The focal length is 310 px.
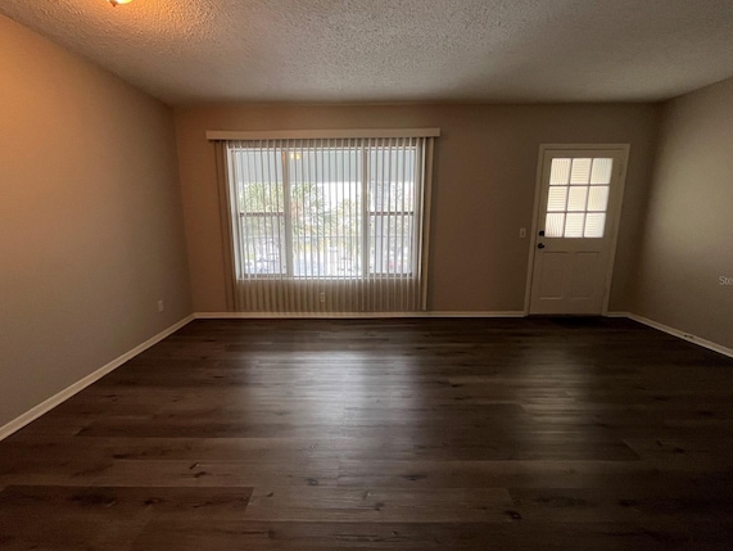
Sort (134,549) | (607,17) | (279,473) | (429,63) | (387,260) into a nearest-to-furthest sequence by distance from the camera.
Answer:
(134,549)
(279,473)
(607,17)
(429,63)
(387,260)

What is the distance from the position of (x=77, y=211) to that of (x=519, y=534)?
11.3ft

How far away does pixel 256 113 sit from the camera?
3.57 meters

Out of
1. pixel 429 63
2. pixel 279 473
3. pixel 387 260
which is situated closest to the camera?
pixel 279 473

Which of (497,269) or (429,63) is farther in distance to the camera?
(497,269)

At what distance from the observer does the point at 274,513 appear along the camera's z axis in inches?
52.9

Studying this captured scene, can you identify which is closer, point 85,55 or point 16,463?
point 16,463

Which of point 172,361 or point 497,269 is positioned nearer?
point 172,361

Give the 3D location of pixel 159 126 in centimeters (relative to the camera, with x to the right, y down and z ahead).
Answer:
(-227, -163, 329)

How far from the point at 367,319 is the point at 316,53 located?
9.22 feet

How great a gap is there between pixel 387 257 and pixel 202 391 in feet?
8.11

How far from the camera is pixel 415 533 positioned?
1.27m

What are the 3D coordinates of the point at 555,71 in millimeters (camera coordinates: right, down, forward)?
(1635, -1777, 2753)

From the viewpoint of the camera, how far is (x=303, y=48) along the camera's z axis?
7.48 ft

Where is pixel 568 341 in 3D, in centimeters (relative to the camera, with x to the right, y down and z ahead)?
(214, 70, 333)

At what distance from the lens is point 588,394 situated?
2.32 m

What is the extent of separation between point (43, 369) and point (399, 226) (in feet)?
11.3

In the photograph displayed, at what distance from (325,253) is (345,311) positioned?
0.81 m

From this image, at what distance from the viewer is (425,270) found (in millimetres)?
3914

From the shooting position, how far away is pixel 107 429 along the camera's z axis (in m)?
1.86

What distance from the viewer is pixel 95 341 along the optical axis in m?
2.46

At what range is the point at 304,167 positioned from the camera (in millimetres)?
3672

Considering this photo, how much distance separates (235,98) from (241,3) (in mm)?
1668
